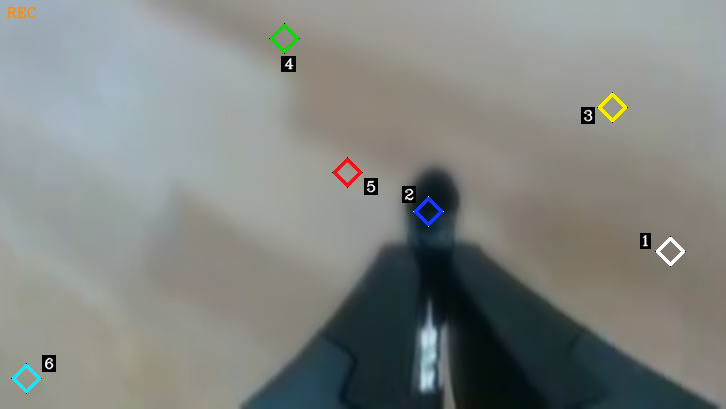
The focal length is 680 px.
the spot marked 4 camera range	187 millimetres.
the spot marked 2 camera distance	106 millimetres.
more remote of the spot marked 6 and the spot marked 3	The spot marked 6.
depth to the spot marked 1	155 millimetres.
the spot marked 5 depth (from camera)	181 millimetres.
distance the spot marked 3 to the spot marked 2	77 millimetres.
